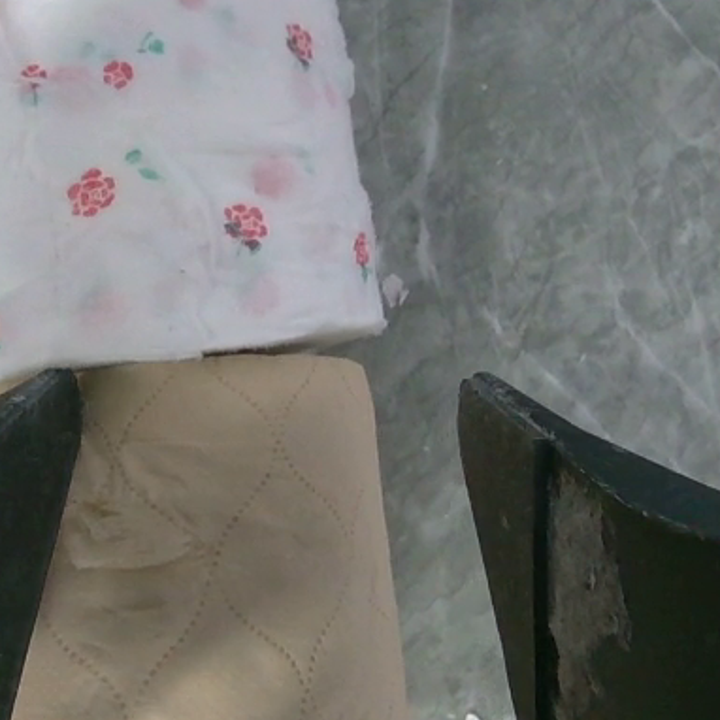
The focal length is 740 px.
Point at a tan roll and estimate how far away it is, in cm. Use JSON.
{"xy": [219, 615], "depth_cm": 13.8}
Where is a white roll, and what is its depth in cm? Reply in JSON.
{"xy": [127, 68], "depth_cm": 15.1}
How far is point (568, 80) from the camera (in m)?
0.269
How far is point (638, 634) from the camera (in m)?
0.072
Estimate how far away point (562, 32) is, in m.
0.271
